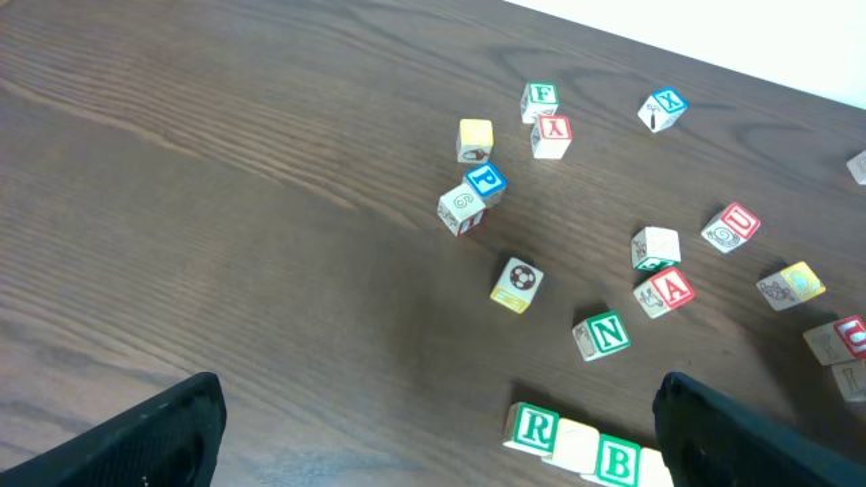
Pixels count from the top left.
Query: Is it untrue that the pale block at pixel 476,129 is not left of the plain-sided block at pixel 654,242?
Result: yes
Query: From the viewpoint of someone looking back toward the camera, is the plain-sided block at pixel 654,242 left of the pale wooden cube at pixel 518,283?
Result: yes
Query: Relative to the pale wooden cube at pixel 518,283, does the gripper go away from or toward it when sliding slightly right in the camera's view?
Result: toward
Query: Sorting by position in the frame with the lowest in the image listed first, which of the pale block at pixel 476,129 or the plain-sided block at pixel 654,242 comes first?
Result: the plain-sided block
